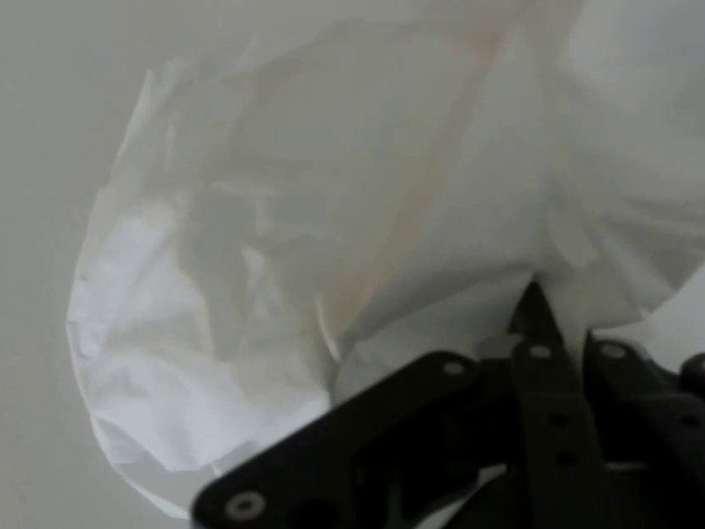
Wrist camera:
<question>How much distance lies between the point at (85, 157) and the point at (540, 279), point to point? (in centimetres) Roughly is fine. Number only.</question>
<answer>14</answer>
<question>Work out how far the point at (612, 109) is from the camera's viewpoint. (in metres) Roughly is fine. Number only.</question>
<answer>0.15</answer>
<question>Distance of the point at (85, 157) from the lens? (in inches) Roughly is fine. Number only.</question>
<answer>8</answer>
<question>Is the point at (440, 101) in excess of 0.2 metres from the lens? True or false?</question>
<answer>false</answer>
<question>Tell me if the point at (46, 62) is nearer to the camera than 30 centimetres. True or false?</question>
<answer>true</answer>
